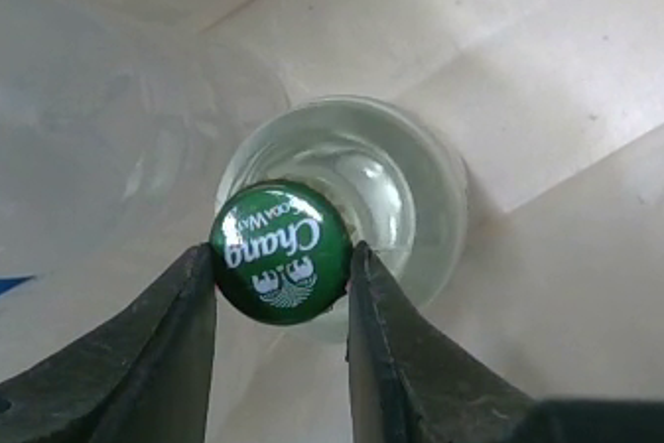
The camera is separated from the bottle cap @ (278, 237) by 14.2 cm.
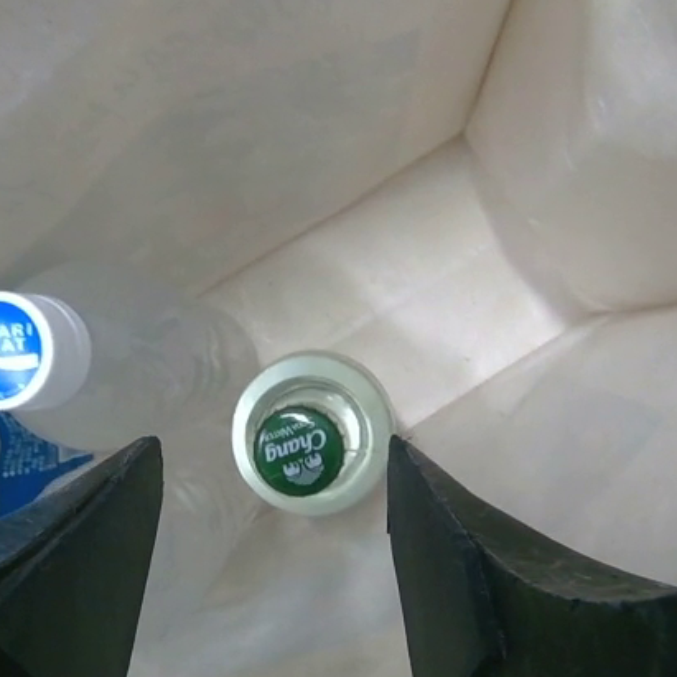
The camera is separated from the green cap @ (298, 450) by 19.0 cm.
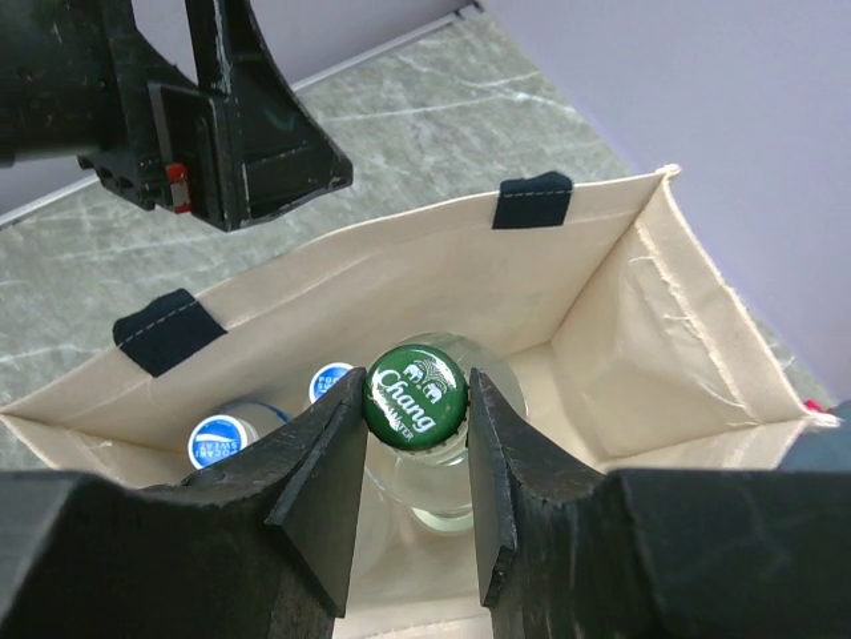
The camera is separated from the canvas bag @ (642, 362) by 31.3 cm.
